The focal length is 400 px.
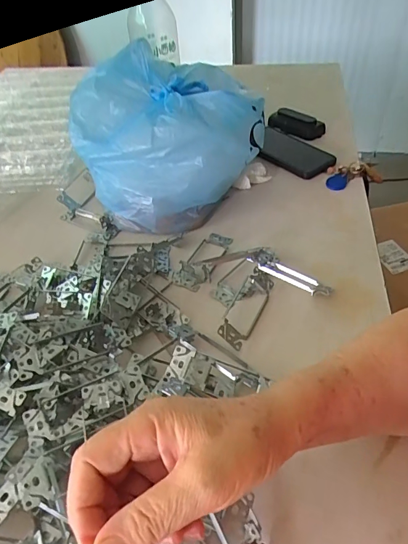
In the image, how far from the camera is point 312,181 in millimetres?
629

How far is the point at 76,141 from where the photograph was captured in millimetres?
548

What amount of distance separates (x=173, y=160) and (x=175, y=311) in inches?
7.79

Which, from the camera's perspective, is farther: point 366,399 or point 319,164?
point 319,164

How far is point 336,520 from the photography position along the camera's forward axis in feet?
1.025

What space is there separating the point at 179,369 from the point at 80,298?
0.468 feet

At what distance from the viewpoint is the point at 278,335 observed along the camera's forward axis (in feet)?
1.430

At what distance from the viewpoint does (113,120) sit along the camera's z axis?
21.58 inches

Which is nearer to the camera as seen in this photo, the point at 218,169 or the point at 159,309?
the point at 159,309

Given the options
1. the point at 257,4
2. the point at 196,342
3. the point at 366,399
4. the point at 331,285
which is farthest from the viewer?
the point at 257,4

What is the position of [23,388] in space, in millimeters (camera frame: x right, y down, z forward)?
(-161, 104, 353)

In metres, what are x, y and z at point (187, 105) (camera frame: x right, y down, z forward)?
(-0.023, -0.223, 0.531)

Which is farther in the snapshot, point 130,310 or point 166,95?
point 166,95

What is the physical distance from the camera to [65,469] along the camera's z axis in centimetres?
32.8

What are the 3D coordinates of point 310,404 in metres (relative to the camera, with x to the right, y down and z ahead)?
(0.071, 0.088, 0.264)

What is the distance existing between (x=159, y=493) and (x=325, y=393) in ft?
0.430

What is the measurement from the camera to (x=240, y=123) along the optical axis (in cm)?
55.2

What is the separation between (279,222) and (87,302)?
283 mm

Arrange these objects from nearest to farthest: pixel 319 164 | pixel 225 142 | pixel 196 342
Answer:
pixel 196 342 → pixel 225 142 → pixel 319 164

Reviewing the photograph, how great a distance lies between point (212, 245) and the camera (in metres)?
0.540

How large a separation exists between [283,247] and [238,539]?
34.0cm

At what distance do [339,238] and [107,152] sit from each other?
32.9 cm

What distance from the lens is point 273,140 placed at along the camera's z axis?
0.717 m
